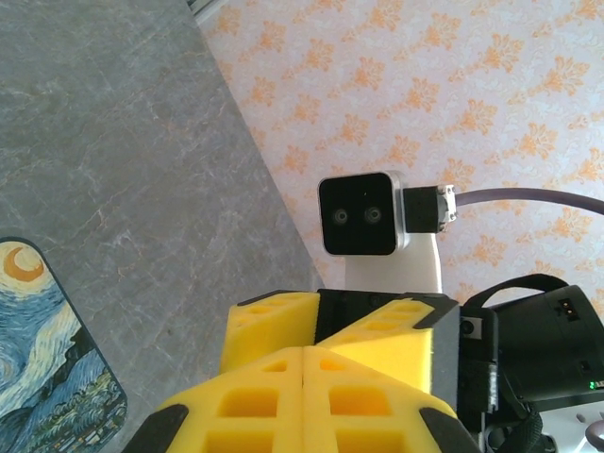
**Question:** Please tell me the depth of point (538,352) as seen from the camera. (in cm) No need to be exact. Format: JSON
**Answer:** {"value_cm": 19}

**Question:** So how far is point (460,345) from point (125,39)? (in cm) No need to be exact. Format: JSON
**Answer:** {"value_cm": 51}

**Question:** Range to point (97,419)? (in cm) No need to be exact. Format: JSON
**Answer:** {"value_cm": 21}

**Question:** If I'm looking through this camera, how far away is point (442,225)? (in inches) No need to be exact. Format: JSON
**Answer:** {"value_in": 7}

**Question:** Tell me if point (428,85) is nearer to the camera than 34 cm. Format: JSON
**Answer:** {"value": false}

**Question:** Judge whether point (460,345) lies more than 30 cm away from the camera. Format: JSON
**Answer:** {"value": false}

